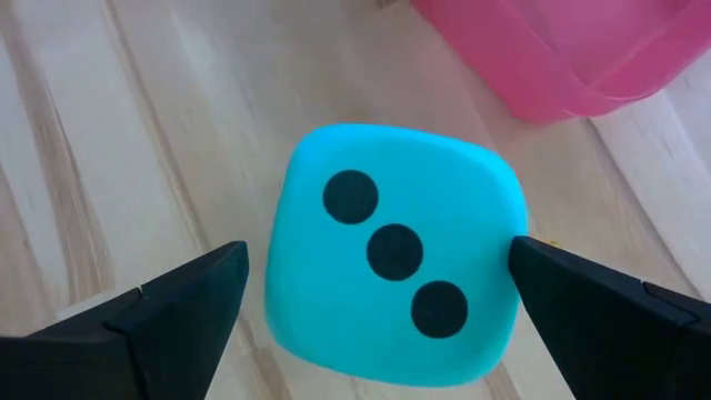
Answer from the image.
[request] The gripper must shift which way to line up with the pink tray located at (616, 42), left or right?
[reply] Right
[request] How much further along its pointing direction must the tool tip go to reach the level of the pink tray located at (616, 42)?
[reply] 10.5 cm
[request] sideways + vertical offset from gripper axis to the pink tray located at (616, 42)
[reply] 12.5 cm right / 6.5 cm up
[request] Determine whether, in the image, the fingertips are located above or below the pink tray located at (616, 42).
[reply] Below
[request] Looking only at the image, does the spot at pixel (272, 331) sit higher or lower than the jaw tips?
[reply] Lower
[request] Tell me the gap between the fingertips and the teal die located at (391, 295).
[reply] 1.1 cm
